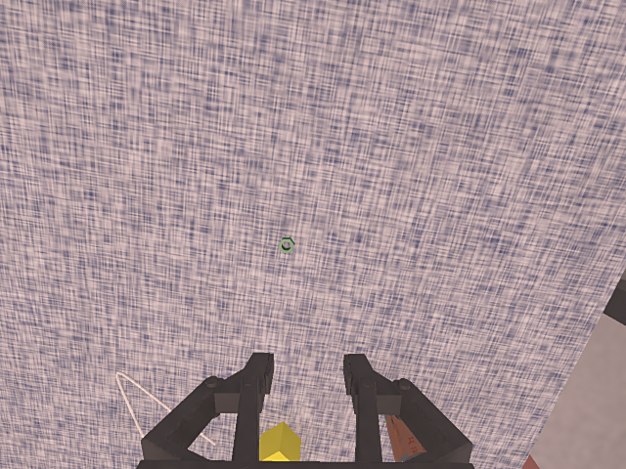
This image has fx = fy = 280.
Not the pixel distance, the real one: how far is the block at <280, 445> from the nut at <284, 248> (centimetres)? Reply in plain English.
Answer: About 21 centimetres.
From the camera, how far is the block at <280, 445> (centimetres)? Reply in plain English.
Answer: About 29 centimetres.
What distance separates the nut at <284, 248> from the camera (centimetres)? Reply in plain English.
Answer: Its depth is about 26 centimetres.
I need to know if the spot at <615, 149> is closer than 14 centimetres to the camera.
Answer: no
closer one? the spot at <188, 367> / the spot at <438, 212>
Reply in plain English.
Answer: Closer: the spot at <438, 212>
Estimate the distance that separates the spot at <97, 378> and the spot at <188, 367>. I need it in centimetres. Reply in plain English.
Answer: Estimated: 10 centimetres.
